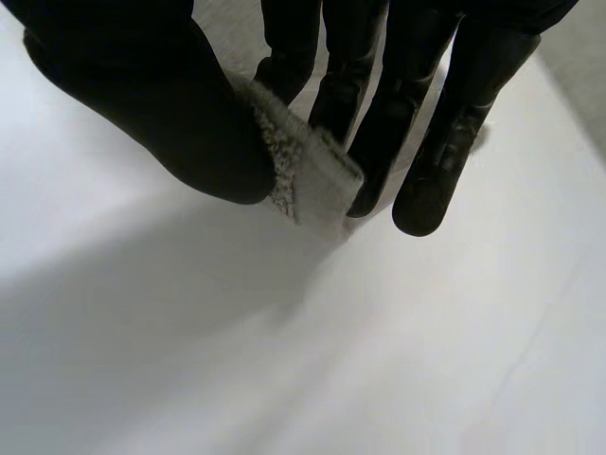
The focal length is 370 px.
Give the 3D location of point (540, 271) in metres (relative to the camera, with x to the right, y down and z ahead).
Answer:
(0.239, 0.047, 0.368)

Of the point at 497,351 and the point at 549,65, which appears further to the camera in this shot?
the point at 549,65

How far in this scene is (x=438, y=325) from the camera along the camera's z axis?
28.3 centimetres

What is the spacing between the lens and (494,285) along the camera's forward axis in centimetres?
32.7

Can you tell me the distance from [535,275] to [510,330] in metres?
0.078

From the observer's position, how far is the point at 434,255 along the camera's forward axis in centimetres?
30.6

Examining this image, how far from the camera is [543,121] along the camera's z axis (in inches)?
20.25

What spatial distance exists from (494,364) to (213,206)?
25.4cm

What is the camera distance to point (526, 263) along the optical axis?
1.185 ft

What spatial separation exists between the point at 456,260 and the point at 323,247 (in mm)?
133

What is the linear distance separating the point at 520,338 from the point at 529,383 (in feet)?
0.118

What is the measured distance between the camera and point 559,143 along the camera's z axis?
51.4cm

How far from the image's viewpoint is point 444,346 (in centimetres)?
27.9

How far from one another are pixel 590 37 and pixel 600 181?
0.208m

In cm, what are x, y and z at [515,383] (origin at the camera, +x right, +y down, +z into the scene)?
(17.8, 13.1, 30.4)

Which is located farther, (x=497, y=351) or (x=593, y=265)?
(x=593, y=265)

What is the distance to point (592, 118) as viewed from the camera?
1.862 ft

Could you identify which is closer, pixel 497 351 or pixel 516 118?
pixel 497 351

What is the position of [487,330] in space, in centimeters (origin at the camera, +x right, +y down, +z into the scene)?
(15.4, 8.7, 30.5)

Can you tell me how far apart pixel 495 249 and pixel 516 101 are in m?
0.265

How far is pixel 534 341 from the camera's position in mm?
329
